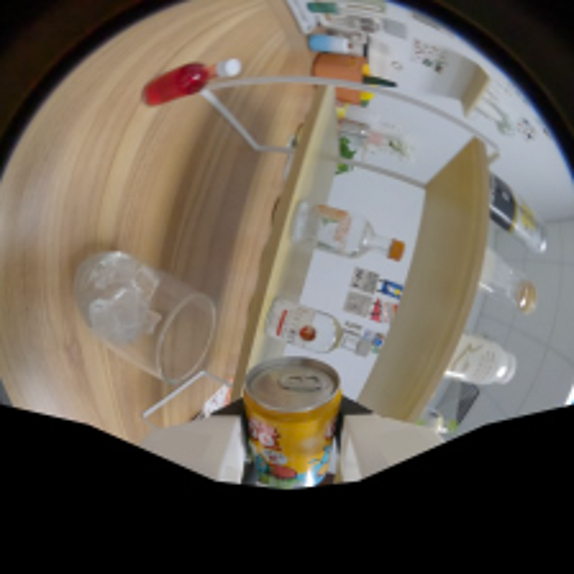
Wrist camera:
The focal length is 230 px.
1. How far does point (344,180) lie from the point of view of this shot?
about 181.2 centimeters
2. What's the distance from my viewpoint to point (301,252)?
about 25.8 centimeters
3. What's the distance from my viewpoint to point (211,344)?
about 45.9 centimeters
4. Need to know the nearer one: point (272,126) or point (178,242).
point (178,242)
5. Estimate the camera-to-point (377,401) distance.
about 25.9 centimeters
